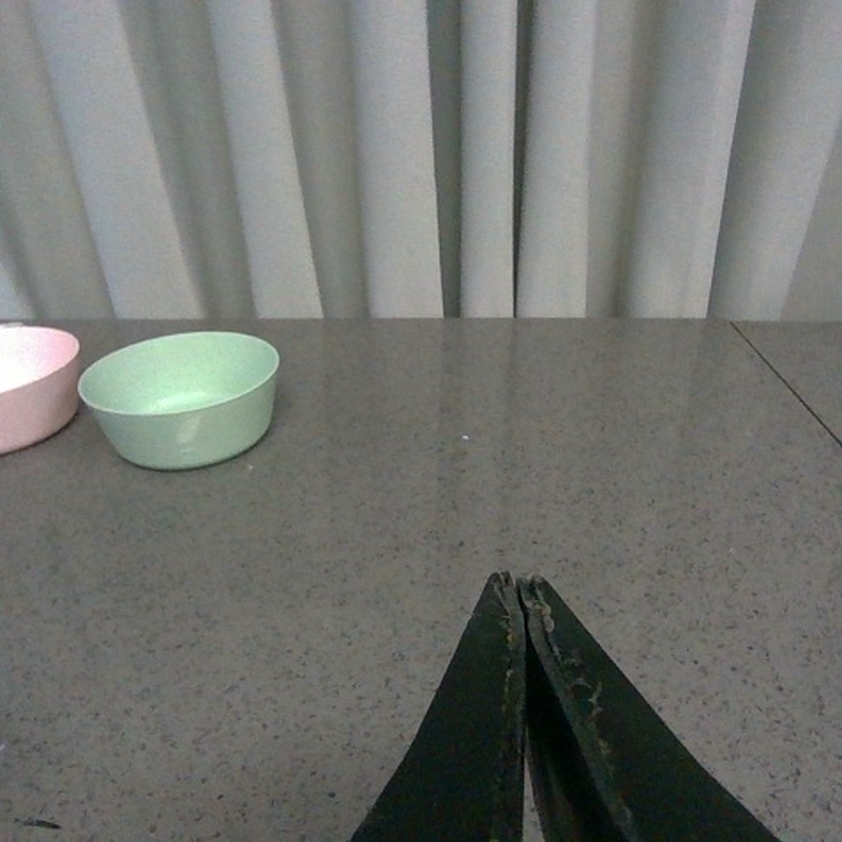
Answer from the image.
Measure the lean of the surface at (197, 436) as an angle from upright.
approximately 16°

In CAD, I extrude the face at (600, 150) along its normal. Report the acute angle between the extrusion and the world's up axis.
approximately 90°

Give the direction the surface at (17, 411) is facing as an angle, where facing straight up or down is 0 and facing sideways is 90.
approximately 78°

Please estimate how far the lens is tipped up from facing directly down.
approximately 61°

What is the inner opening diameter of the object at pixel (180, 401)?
approximately 11.7 centimetres

